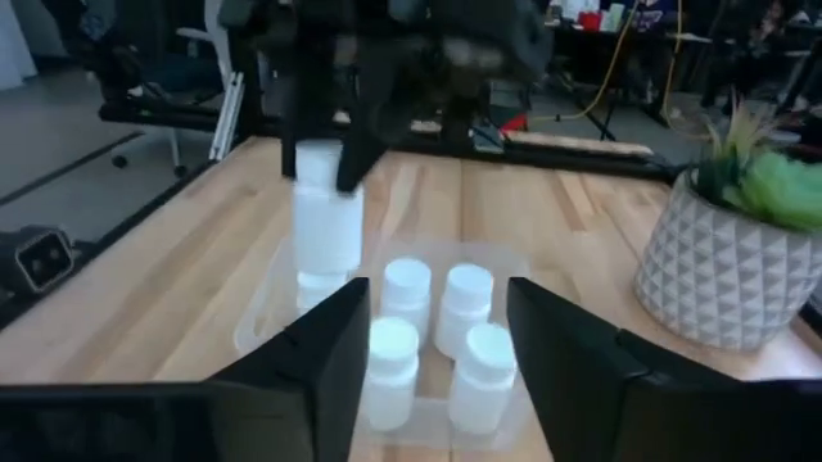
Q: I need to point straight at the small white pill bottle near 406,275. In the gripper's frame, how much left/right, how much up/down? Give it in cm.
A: 1.3 left, 8.9 down
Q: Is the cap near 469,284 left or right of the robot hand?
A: right
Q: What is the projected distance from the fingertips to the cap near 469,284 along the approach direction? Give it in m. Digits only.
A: 0.184
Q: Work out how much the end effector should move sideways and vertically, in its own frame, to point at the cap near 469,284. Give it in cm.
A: 3.5 right, 9.4 down
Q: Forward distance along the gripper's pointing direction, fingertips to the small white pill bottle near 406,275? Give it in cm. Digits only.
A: 18.8
